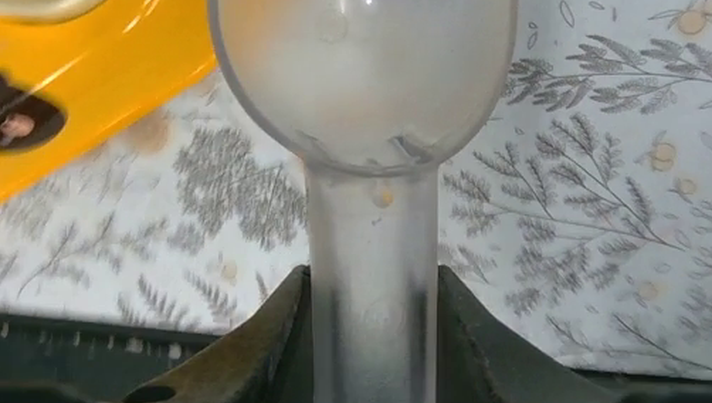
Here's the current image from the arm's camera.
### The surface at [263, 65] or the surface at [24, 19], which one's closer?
surface at [263, 65]

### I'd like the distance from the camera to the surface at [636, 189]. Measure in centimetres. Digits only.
29.3

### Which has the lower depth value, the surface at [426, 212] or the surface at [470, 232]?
surface at [426, 212]

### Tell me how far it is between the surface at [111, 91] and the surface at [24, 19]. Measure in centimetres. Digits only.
4.9

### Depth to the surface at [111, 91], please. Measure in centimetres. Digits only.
31.3

